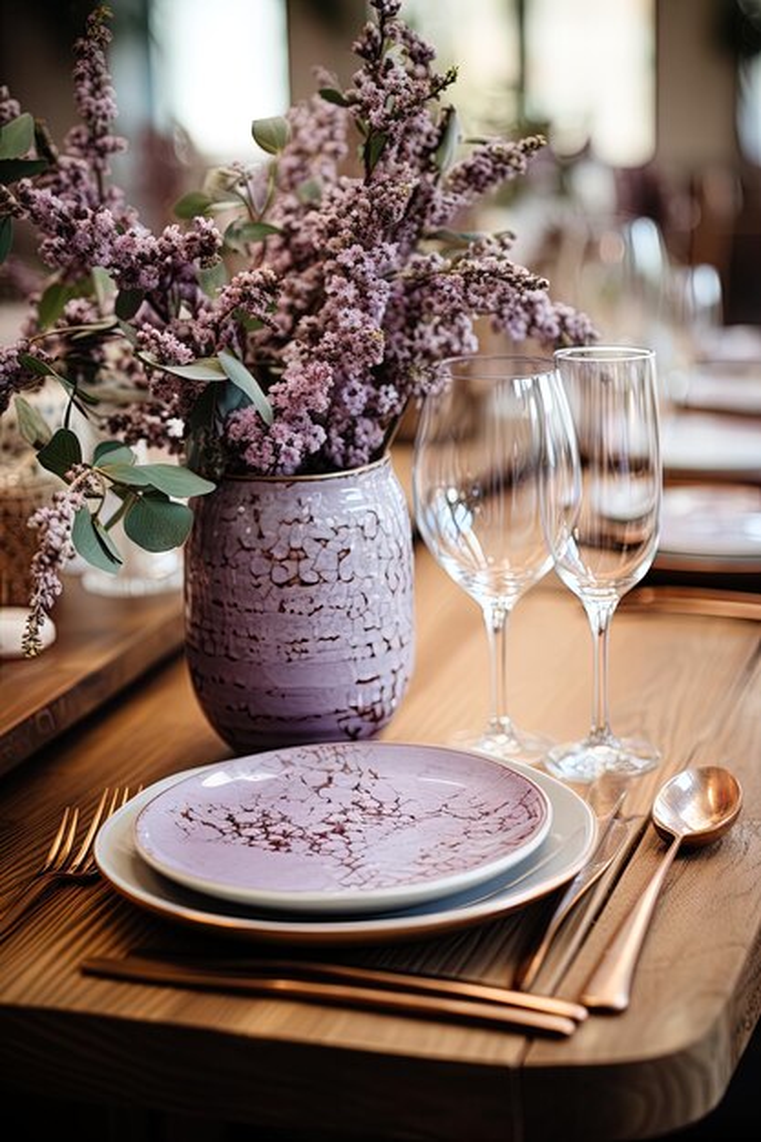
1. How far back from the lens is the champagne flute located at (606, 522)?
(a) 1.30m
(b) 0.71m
a
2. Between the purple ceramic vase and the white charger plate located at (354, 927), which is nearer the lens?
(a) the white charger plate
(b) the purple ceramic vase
a
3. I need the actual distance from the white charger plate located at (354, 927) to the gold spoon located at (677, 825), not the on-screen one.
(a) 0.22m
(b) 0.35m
a
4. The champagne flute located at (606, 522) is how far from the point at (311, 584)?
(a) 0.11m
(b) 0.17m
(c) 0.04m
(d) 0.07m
b
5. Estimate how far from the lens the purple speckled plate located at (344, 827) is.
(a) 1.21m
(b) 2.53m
a
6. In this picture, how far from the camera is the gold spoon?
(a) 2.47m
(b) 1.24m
b
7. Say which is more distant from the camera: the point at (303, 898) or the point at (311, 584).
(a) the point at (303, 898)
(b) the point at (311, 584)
b
